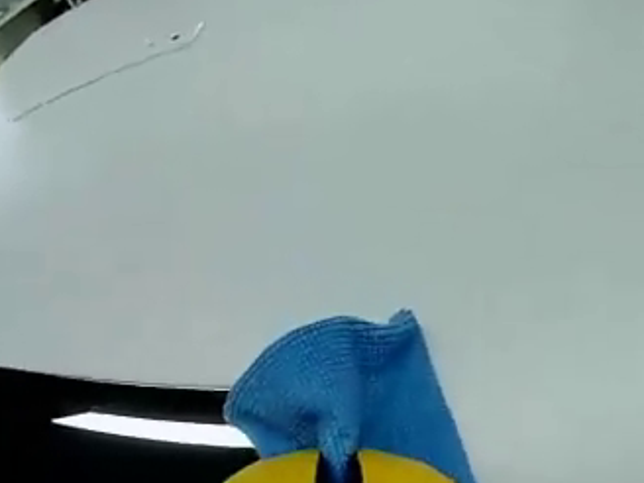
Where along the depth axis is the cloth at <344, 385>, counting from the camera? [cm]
I'd say 11.1 centimeters.
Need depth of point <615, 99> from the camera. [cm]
It's 22.3 centimeters away.
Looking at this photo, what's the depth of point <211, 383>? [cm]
I'd say 16.4 centimeters.
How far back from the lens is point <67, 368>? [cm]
It's 18.3 centimeters away.
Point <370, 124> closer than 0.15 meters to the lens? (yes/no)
No
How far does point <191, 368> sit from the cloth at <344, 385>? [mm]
About 89 millimeters apart.
